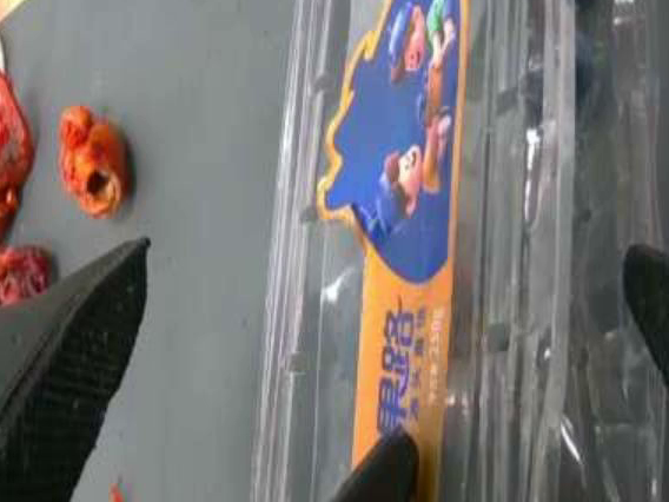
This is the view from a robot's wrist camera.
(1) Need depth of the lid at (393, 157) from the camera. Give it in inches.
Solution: 6.1 inches
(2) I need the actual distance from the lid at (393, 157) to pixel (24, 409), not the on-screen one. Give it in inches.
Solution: 4.1 inches
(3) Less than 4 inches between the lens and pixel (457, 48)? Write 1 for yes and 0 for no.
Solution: 0
